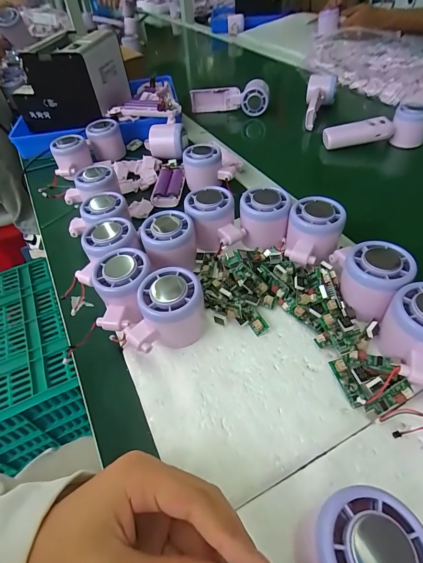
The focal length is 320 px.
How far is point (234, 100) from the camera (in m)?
0.661
